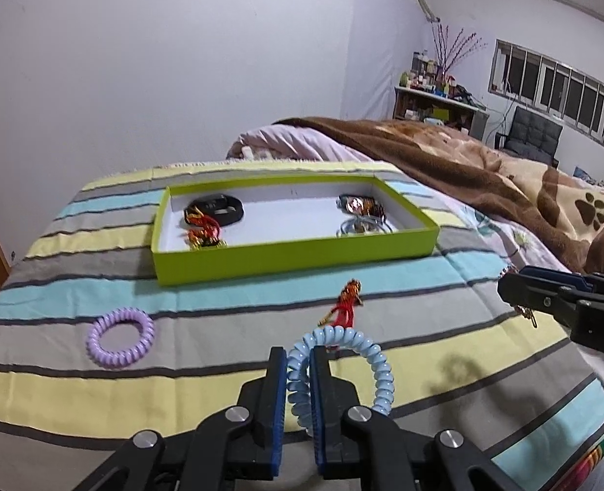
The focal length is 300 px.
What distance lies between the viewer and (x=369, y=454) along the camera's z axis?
2.21 inches

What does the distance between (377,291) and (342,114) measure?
1934 millimetres

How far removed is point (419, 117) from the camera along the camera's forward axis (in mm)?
2235

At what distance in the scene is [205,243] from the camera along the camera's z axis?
0.915 ft

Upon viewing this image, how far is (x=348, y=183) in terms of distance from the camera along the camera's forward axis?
1.324ft

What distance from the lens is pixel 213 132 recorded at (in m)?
1.359

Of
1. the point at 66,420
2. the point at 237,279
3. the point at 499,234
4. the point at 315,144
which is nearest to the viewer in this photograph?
the point at 66,420

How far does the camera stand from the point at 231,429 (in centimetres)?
6.4

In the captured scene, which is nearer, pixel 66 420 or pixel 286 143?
pixel 66 420

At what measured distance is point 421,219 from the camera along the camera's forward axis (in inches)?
12.73

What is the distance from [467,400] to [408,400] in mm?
45

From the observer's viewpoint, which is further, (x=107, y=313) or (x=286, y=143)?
(x=286, y=143)

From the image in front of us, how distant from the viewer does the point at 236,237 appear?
0.986ft

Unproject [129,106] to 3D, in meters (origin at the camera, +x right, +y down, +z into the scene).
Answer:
(-0.714, -0.607, 1.016)

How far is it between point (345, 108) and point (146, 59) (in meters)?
1.359

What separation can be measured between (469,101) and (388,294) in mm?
2318

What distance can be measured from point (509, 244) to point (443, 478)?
1.796 feet

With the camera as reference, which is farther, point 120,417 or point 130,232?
point 130,232

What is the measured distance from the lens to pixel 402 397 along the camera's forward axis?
16.4 cm

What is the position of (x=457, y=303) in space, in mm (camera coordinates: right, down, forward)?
(143, 50, 246)

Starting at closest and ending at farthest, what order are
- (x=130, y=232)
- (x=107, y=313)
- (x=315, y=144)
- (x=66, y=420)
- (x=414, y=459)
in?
(x=414, y=459) < (x=66, y=420) < (x=107, y=313) < (x=130, y=232) < (x=315, y=144)

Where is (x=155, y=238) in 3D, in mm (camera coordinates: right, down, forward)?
(-127, -9, 241)

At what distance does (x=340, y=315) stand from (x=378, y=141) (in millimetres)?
653
